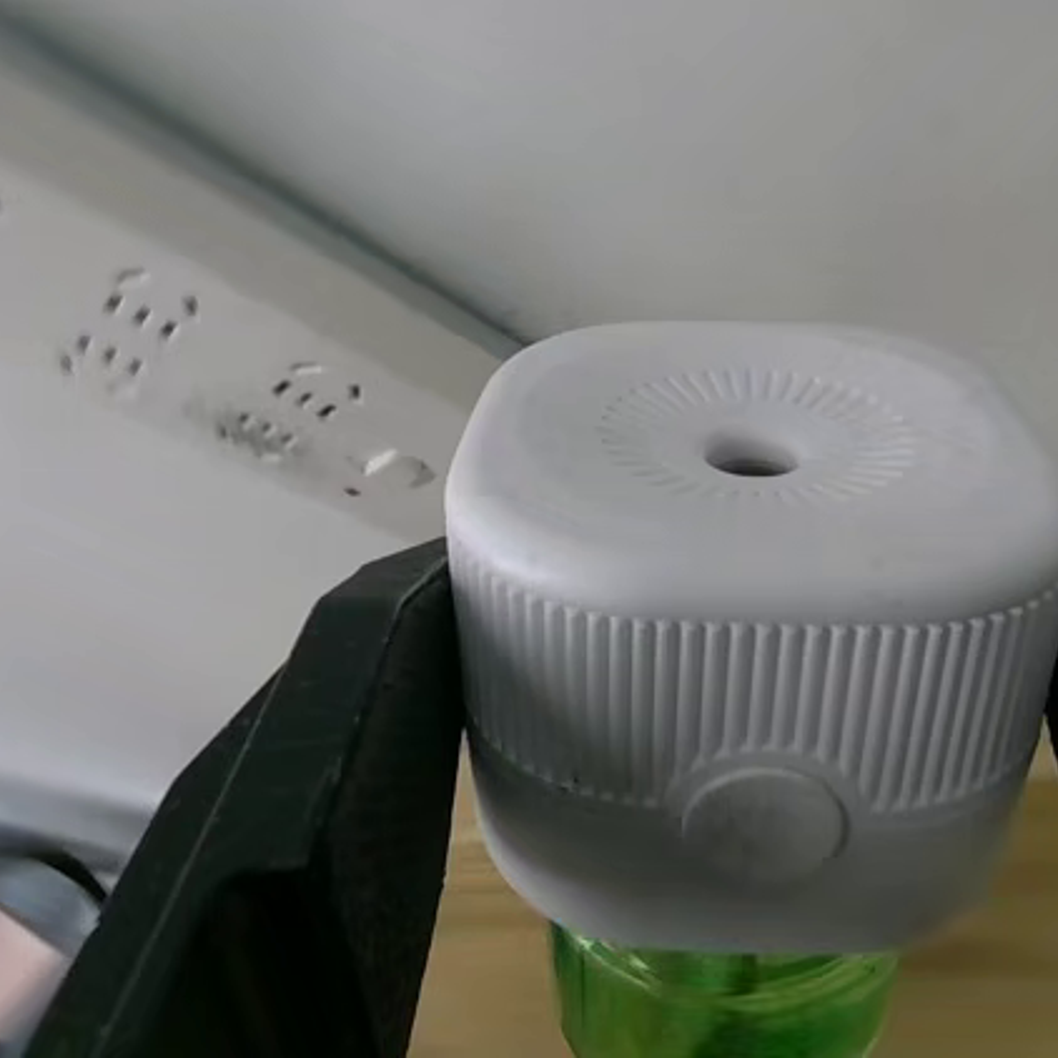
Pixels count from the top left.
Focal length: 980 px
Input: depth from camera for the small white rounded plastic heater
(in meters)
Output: 0.071 metres
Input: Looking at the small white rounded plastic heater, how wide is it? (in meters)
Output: 0.049 metres
